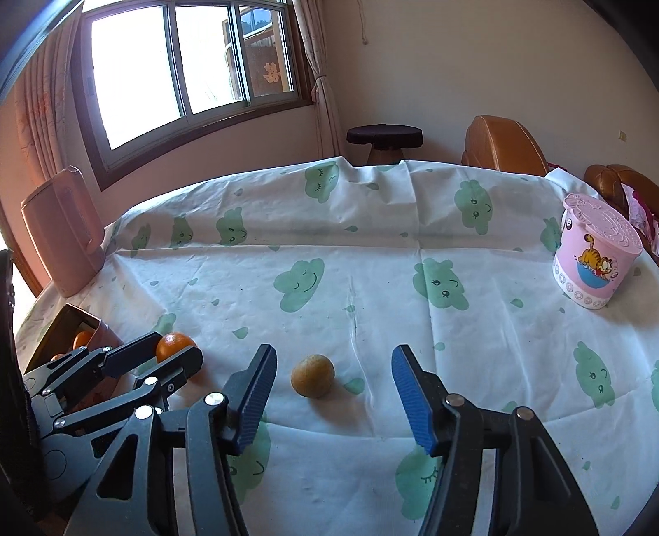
Check whether the brown fruit measures more than 0.64 inches from side to side.
Answer:
yes
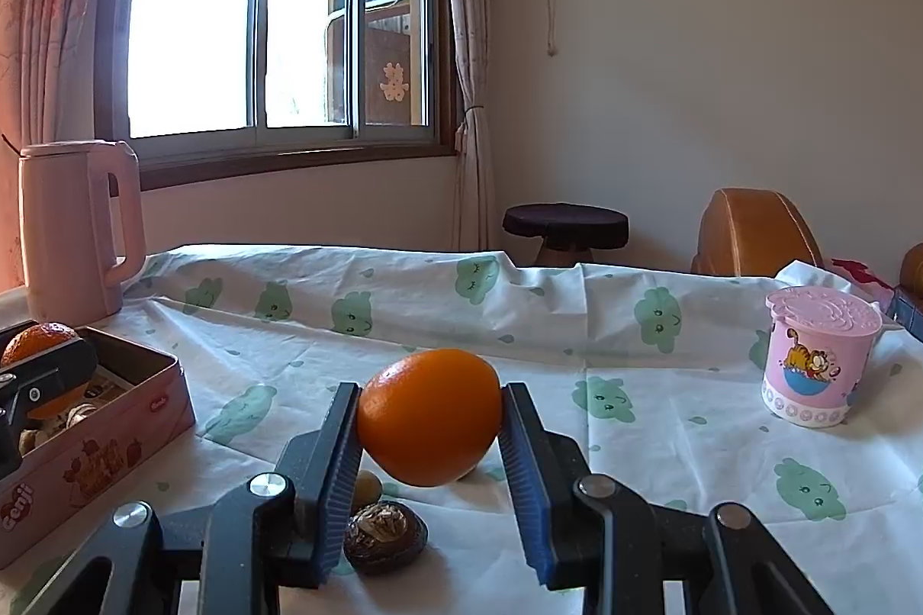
Check whether the smooth orange measures more than 2 inches from side to side.
Answer:
no
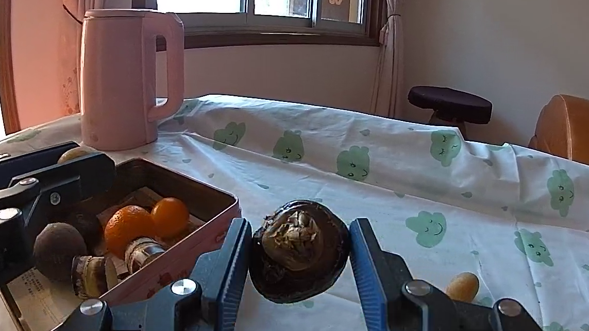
Check whether the dark fruit measures more than 0.75 inches from side to side.
Answer:
yes
